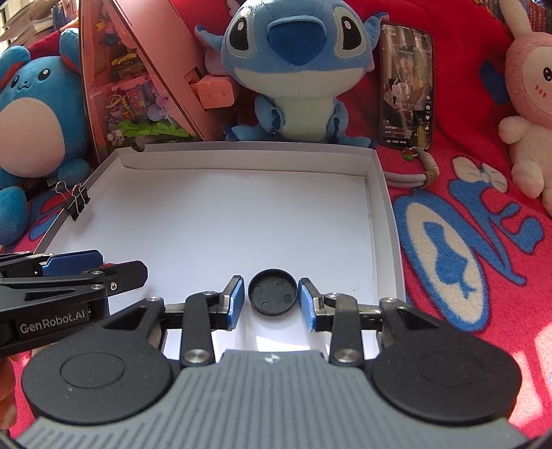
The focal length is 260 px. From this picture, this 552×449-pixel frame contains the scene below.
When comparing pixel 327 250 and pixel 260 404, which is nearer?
pixel 260 404

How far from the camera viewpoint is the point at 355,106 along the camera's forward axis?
11.29 inches

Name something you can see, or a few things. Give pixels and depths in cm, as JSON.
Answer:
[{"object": "round black lid", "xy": [273, 292], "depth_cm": 17.0}, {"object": "phone", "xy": [407, 86], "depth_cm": 25.6}, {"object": "black binder clip", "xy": [78, 202], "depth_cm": 21.8}, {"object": "shallow white cardboard box lid", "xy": [242, 155], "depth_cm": 25.2}]

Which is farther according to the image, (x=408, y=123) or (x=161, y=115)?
(x=408, y=123)

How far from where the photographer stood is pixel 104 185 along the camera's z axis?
0.257 m

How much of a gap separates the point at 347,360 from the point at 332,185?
200 millimetres

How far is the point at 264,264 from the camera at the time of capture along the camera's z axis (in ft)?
0.625

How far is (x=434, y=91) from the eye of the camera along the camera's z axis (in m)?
0.254

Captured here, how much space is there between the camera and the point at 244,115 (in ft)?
0.880

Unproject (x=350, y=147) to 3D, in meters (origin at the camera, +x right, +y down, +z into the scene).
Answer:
(0.073, -0.068, 0.228)

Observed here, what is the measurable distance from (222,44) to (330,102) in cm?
12.7

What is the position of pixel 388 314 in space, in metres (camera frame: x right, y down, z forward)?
(0.039, 0.032, 0.077)

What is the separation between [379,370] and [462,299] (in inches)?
6.39

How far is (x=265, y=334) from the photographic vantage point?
0.510 ft

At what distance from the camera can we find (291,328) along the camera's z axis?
157 millimetres

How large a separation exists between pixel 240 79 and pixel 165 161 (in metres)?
0.125

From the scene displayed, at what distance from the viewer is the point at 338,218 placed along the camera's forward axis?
0.214 m

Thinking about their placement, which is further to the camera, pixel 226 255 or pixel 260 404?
pixel 226 255
